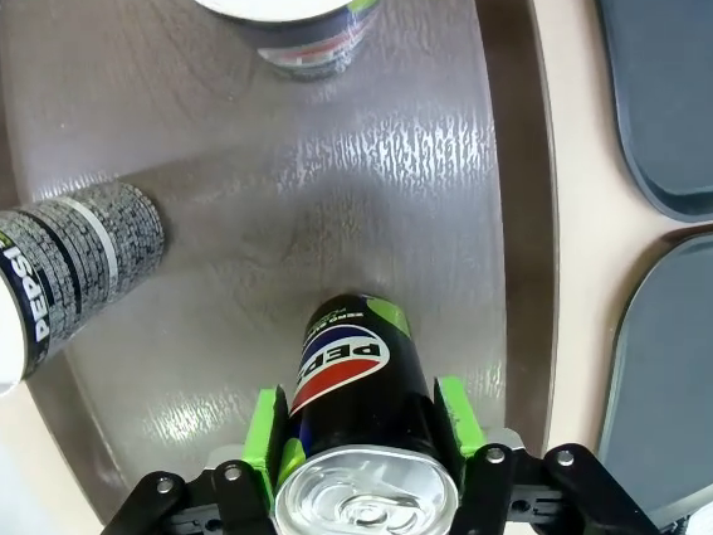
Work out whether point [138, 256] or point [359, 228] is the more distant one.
Point [359, 228].
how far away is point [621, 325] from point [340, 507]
Approximately 7.8 inches.
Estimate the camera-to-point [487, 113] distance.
Approximately 7.8 inches.
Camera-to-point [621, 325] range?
Approximately 9.1 inches.
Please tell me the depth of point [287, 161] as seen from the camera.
Approximately 7.9 inches.
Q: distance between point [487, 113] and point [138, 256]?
Approximately 6.5 inches.
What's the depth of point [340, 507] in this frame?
Approximately 4.5 inches.
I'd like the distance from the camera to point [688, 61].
Approximately 7.4 inches.
